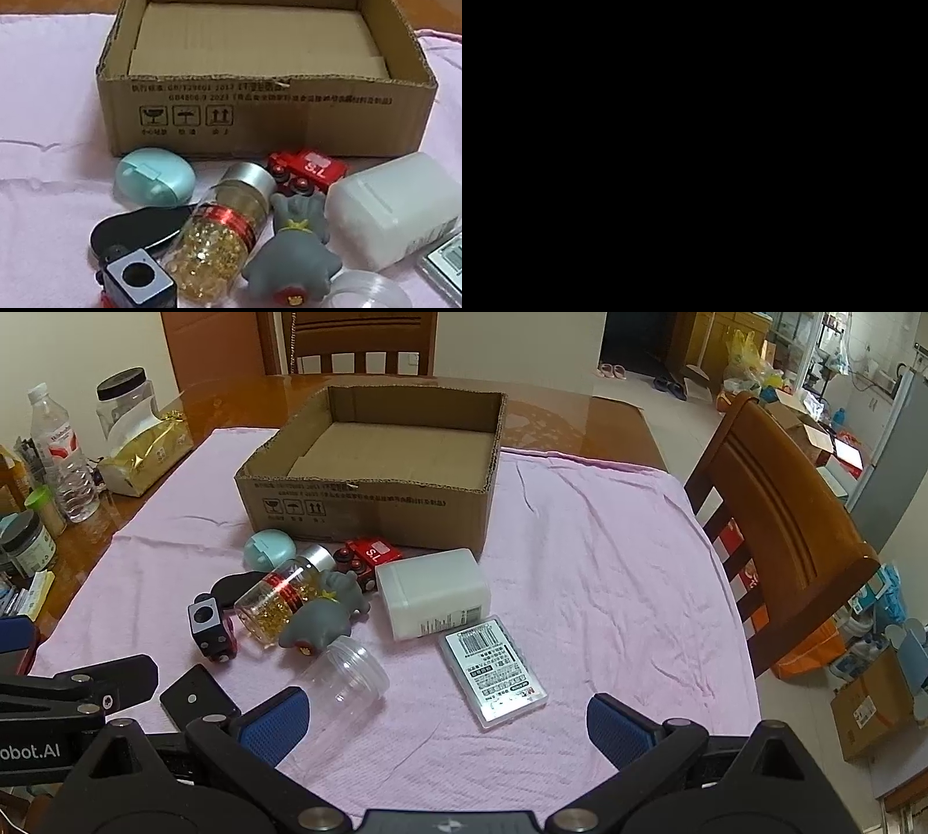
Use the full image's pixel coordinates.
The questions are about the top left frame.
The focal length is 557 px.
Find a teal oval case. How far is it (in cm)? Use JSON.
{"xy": [154, 178], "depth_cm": 39.1}
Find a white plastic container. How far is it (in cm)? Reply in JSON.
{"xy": [394, 207], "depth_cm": 34.7}
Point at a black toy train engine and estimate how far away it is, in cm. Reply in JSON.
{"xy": [136, 292], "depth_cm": 29.4}
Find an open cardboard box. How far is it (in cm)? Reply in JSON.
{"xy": [267, 120], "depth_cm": 40.7}
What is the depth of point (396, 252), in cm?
34.8
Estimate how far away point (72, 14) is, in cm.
60.4
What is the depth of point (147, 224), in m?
0.38
